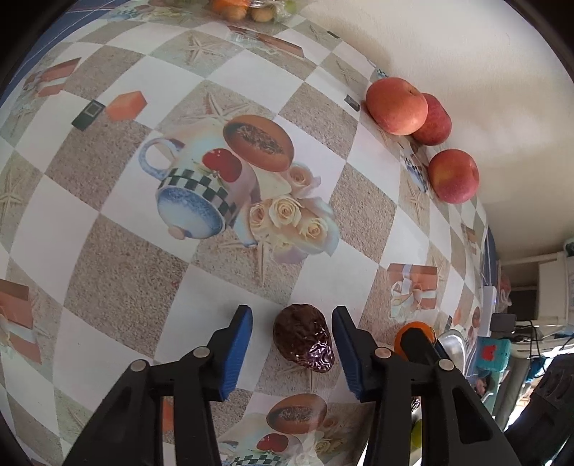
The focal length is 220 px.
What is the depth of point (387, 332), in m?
0.173
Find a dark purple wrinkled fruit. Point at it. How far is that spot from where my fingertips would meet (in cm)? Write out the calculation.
Where the fingertips would meet: pixel (290, 309), depth ≈ 13.1 cm
Dark purple wrinkled fruit: pixel (301, 337), depth ≈ 10.7 cm
Ahead = object depth - fingertip depth = 10.7 - 13.1 = -2.4 cm
Right of the fingertips ≈ 0.6 cm
Down from the fingertips ≈ 0.9 cm
Distance = sqrt(ahead^2 + right^2 + down^2) = sqrt((-2.4)^2 + 0.6^2 + 0.9^2) = 2.6 cm
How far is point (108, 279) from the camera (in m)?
0.087
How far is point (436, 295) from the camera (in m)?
0.209
